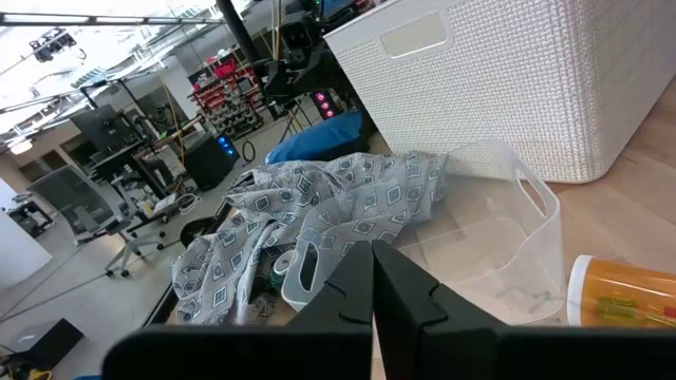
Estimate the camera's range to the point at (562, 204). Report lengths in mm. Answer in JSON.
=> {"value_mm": 312}
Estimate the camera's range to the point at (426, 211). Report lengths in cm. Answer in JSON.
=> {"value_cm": 37.2}
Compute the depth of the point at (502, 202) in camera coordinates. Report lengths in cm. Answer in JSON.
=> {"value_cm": 35.2}
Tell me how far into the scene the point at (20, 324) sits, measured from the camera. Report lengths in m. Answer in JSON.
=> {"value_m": 3.678}
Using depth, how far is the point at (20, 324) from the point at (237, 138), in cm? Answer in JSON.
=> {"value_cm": 353.5}
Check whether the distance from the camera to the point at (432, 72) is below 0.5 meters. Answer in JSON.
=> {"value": true}
